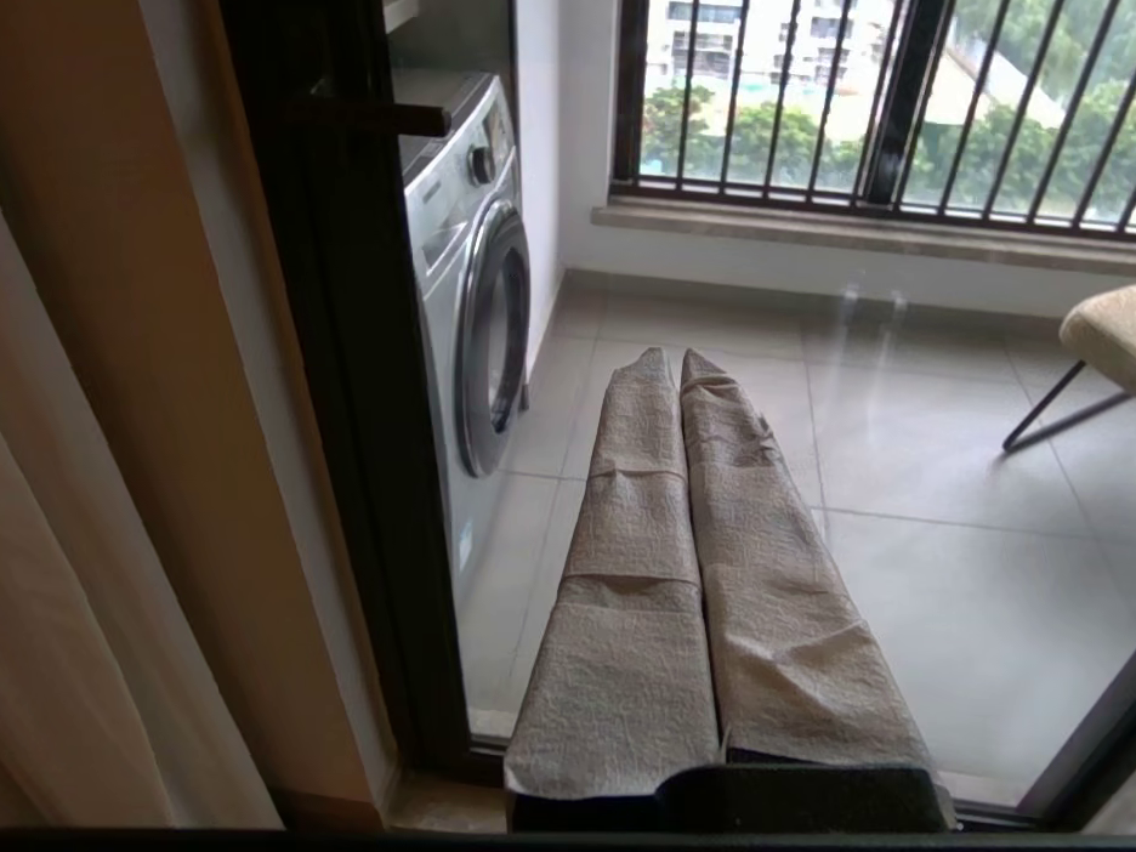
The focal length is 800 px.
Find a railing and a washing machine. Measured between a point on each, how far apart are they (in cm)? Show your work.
Railing: at (1078, 107), depth: about 183.8 cm
Washing machine: at (458, 168), depth: about 108.0 cm
Difference across the image: about 136.5 cm
Depth difference = 183.8 - 108.0 = 75.8 cm
Straight-line distance = sqrt(difference across the image^2 + depth difference^2) = sqrt(136.5^2 + 75.8^2) = 156.1 cm
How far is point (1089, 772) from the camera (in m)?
1.033
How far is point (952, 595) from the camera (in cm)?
149.0
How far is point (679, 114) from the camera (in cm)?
195.2
